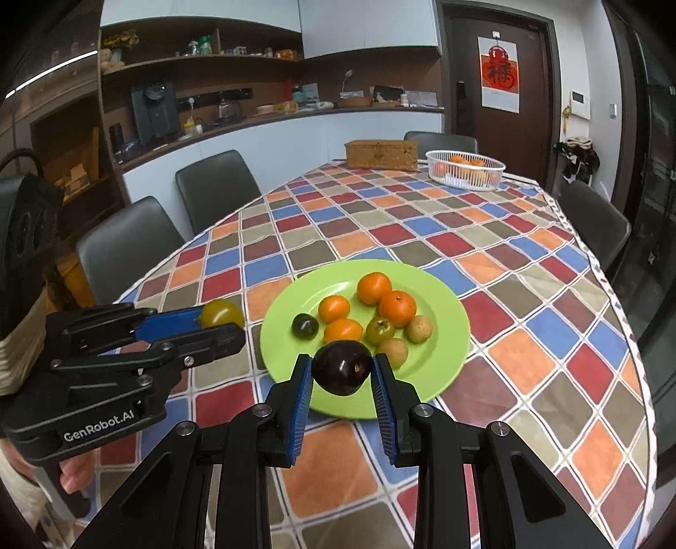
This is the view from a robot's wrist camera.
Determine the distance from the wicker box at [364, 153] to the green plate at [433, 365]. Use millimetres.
823 millimetres.
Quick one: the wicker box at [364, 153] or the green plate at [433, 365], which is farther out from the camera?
The wicker box.
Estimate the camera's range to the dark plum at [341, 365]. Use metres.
0.112 metres.
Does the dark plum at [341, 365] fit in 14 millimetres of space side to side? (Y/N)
N.
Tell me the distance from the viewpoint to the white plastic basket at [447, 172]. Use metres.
0.671 metres.
